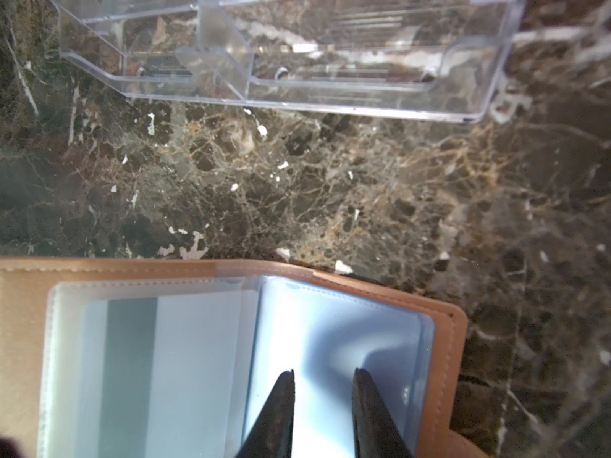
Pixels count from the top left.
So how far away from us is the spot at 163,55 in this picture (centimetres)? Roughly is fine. It's about 15 cm away.
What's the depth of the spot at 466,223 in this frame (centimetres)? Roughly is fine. Roughly 8 cm.
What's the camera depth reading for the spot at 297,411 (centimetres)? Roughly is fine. About 10 cm from the camera.
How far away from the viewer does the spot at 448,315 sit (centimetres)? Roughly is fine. Looks like 8 cm.
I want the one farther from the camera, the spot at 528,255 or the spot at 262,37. The spot at 262,37, by depth.
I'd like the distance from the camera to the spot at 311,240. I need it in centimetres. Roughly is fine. Its depth is about 11 cm.
